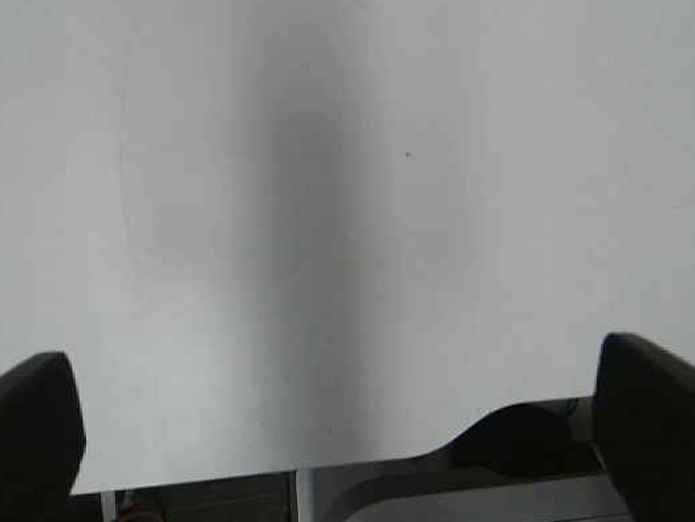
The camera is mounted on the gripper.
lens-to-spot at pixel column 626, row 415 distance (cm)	11.2
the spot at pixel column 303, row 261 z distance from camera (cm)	32.0
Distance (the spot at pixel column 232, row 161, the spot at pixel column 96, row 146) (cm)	6.1
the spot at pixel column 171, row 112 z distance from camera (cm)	30.2
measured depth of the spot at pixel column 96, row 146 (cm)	29.7
